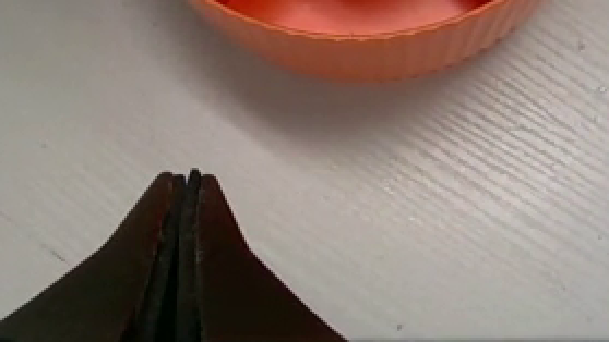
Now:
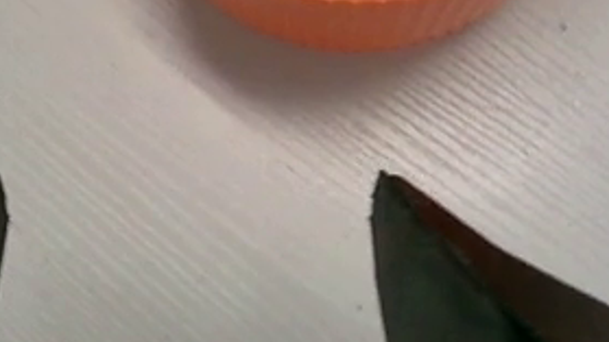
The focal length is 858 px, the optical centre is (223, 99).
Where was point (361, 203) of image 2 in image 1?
[394, 227]
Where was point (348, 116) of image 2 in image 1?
[377, 144]
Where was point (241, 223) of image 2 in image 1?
[280, 251]
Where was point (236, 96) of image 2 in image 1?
[269, 131]
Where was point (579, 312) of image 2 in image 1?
on the gripper
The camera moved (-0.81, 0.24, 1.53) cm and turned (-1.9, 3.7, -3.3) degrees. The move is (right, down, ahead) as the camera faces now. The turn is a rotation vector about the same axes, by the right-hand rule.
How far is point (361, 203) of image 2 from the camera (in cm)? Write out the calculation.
Match in image 1: (394, 227)
Lens distortion: small
Without the rotation = (394, 227) rotated by (1.9, -3.7, 3.3) degrees = (330, 205)
Disparity in x = 330 − 361 = -31 px
Pixels from centre = 330 − 223 = 107 px
Depth = (focal length × move right − pixels from centre × move ahead) ÷ disparity = (858 × (-0.81) − 107 × 1.53) ÷ (-31) = (-694.98 − 163.71) ÷ (-31) = -858.69 ÷ (-31) = 27.7 cm
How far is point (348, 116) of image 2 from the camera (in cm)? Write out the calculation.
Match in image 1: (377, 144)
Lens distortion: small
Without the rotation = (377, 144) rotated by (1.9, -3.7, 3.3) degrees = (318, 122)
Disparity in x = 318 − 348 = -30 px
Pixels from centre = 318 − 223 = 95 px
Depth = (focal length × move right − pixels from centre × move ahead) ÷ disparity = (858 × (-0.81) − 95 × 1.53) ÷ (-30) = (-694.98 − 145.35) ÷ (-30) = -840.33 ÷ (-30) = 28.0 cm
